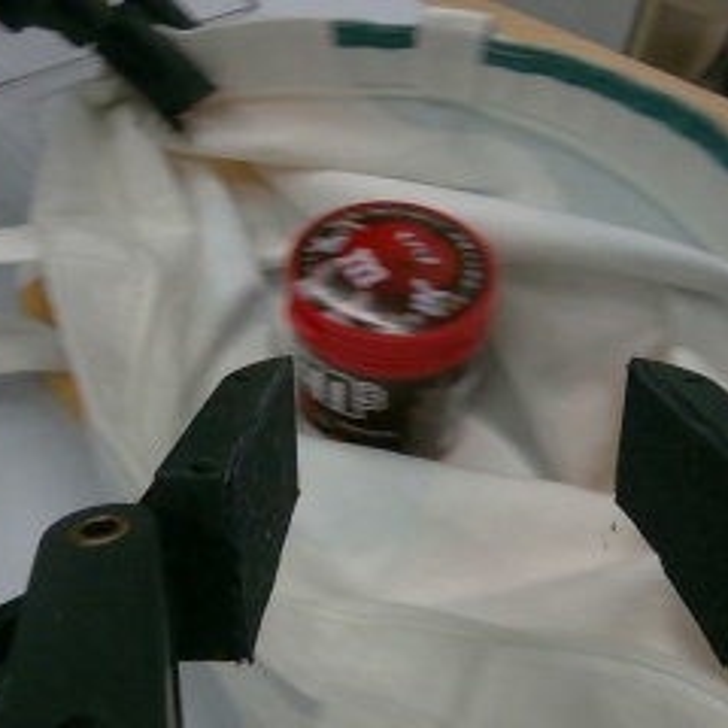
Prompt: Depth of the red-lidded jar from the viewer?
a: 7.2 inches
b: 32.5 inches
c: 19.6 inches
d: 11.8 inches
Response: a

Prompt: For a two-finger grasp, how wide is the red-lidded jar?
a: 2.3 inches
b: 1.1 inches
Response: a

